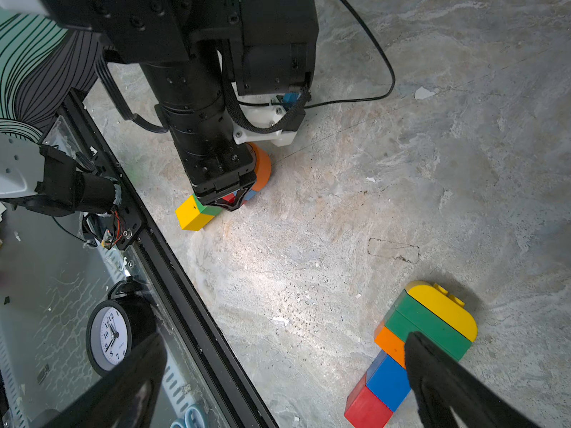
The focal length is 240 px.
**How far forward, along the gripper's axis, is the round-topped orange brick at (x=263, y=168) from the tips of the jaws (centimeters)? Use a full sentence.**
The forward offset of the round-topped orange brick at (x=263, y=168) from the gripper's fingertips along the approach axis is 24.9 cm.

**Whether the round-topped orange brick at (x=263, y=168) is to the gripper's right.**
no

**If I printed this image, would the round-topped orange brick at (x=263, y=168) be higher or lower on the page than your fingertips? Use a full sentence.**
The round-topped orange brick at (x=263, y=168) is higher in the image.

